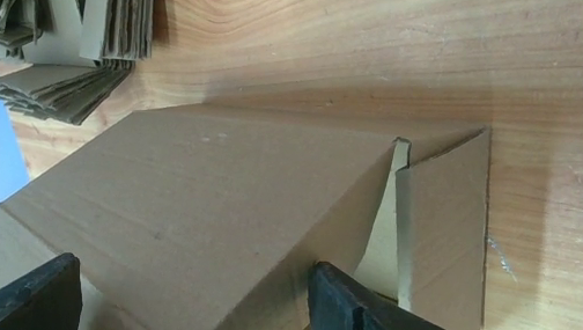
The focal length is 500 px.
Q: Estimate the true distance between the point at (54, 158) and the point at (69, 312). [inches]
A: Around 19.5 inches.
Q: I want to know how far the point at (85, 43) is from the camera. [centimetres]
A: That's 31.7 centimetres.
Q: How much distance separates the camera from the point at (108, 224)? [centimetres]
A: It's roughly 17.0 centimetres from the lens.
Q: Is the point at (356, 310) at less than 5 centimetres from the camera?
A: nope
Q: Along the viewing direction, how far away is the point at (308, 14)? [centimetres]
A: Approximately 23.4 centimetres.
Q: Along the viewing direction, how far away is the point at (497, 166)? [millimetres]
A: I'd estimate 193 millimetres.
